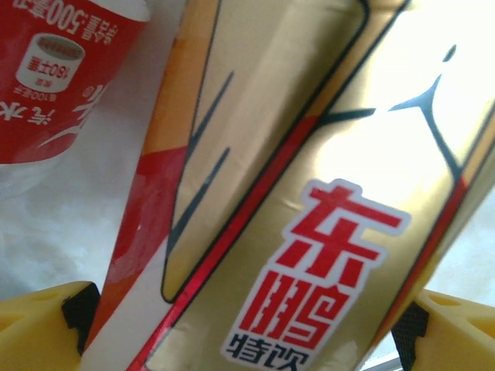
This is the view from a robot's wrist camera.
Question: what in-plane offset gets the end effector aligned with the flat-lying gold-label bottle located at <309, 193> in the wrist cam view
Answer: right: 1.1 cm, then up: 4.8 cm

